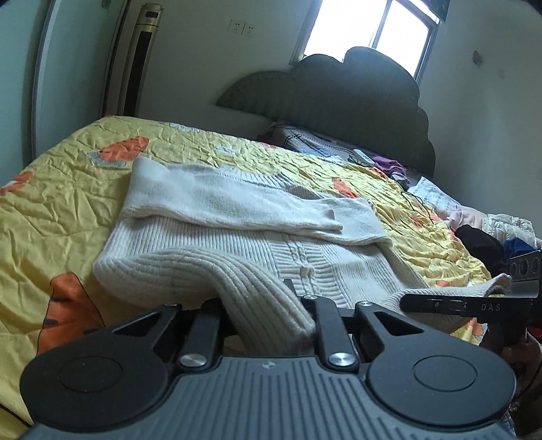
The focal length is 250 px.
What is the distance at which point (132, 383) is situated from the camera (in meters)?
0.05

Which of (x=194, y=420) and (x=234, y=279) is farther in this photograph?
(x=234, y=279)

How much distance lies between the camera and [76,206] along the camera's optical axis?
0.932ft

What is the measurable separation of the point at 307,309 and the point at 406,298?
0.19 metres

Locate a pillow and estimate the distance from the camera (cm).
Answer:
(311, 142), 124.8 cm

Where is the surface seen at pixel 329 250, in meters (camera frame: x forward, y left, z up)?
(0.400, -0.099, -0.042)

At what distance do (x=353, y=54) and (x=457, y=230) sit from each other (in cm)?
136.2

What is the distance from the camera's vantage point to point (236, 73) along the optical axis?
137.3cm

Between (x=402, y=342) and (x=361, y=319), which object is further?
(x=361, y=319)

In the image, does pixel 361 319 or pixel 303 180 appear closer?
pixel 361 319

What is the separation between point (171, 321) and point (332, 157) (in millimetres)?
1143

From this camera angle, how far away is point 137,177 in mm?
350

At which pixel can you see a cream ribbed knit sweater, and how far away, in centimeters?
[257,243], 35.5 centimeters

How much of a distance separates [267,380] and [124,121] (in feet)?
2.80

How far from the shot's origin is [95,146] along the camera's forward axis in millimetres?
454

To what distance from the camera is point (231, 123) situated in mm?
1549

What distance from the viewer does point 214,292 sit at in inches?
3.94

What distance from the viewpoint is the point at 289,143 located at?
1.29 m

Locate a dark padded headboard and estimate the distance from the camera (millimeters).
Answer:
(338,94), 1573 millimeters

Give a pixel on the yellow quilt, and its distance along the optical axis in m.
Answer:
(67,202), 0.282 m

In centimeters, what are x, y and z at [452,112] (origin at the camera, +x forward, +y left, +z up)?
(179.8, -180.5, 110.2)

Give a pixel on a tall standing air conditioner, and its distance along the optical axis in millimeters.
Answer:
(142, 57), 999 millimeters
